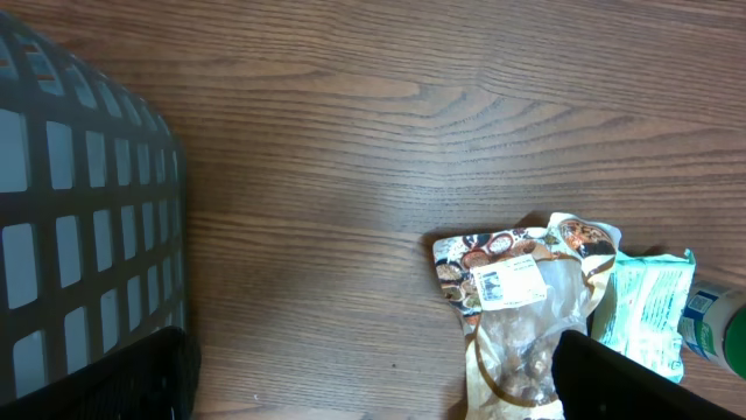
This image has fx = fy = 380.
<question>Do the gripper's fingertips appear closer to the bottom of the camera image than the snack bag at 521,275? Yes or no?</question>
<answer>Yes.</answer>
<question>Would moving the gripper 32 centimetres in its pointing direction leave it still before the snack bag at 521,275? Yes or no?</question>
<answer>No.</answer>
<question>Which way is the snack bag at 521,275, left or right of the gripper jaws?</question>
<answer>Right.</answer>
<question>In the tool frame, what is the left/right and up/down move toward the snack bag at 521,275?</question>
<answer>Right: 11.2 centimetres, down: 9.9 centimetres.</answer>
